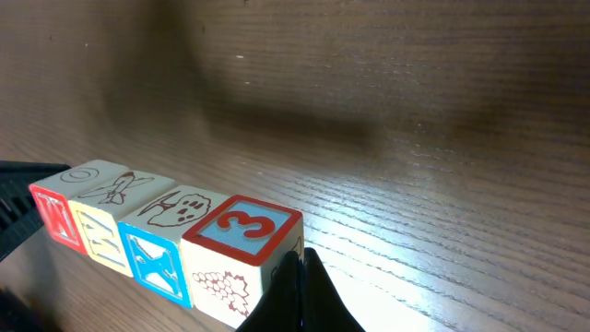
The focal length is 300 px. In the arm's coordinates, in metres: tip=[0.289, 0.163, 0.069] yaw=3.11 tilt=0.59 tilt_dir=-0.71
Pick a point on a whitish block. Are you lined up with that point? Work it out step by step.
Whitish block: at (152, 229)
Spot straight below the gripper: (359, 218)
Offset right in the image: about -0.046 m
Offset up in the image: about 0.013 m (measured in the arm's xy plane; from this camera angle, the point appears below the landing spot)
Image right, in the arm's axes = (cos(yaw), sin(yaw)) = (cos(3.11), sin(3.11)) = (-1.000, 0.032)
Image up, in the arm's axes = (-sin(yaw), cos(yaw)) = (-0.032, -1.000)
Move = offset right * image right + offset up * image up = -0.046 * (-1.000, 0.032) + 0.013 * (-0.032, -1.000) = (0.046, -0.014) m
Target = tip + move = (0.289, 0.163) + (0.046, -0.014) = (0.335, 0.149) m
Distance to move = sqrt(0.046^2 + (-0.014)^2) = 0.048 m
Lined up (within 0.02 m)? 0.048 >= 0.02, so no
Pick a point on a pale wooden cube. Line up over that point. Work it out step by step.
Pale wooden cube: at (236, 243)
Spot straight below the gripper: (359, 218)
Offset right in the image: about -0.014 m
Offset up in the image: about 0.011 m (measured in the arm's xy plane; from this camera angle, the point appears below the landing spot)
Image right, in the arm's axes = (cos(yaw), sin(yaw)) = (cos(3.11), sin(3.11)) = (-1.000, 0.032)
Image up, in the arm's axes = (-sin(yaw), cos(yaw)) = (-0.032, -1.000)
Move = offset right * image right + offset up * image up = -0.014 * (-1.000, 0.032) + 0.011 * (-0.032, -1.000) = (0.014, -0.011) m
Target = tip + move = (0.289, 0.163) + (0.014, -0.011) = (0.303, 0.152) m
Distance to move = sqrt(0.014^2 + (-0.011)^2) = 0.018 m
Lined up to begin with (within 0.02 m)? 0.018 < 0.02, so yes
